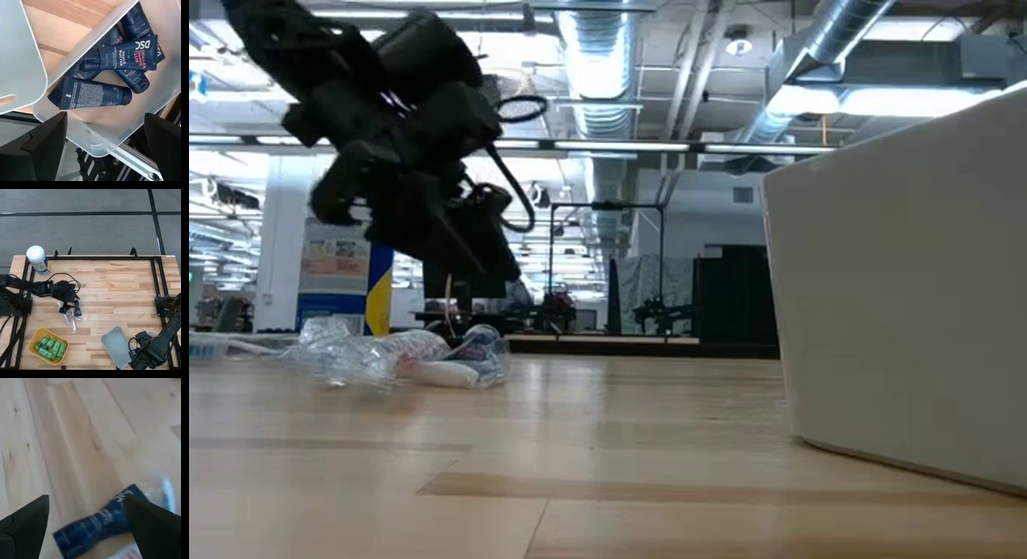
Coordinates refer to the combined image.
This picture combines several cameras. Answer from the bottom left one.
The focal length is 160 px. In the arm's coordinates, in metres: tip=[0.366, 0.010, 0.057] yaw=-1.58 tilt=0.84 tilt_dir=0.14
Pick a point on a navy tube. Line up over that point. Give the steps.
Navy tube: at (99, 526)
Going straight down, the gripper lands at: (93, 512)
Error right in the picture ≈ 0.004 m
Error up in the picture ≈ -0.011 m
Picture right, in the arm's axes = (cos(yaw), sin(yaw)) = (cos(-1.58), sin(-1.58)) = (-0.009, -1.000)
Picture up, in the arm's axes = (-sin(yaw), cos(yaw)) = (1.000, -0.009)
Move = error right × picture right + error up × picture up = 0.004 × (-0.009, -1.000) + (-0.011) × (1.000, -0.009) = (-0.011, -0.004) m
New position = tip + move = (0.366, 0.010) + (-0.011, -0.004) = (0.355, 0.006) m
Distance to move = √((-0.011)² + (-0.004)²) = 0.012 m
Lined up before the move (within 0.02 m)? 0.012 < 0.02, so yes
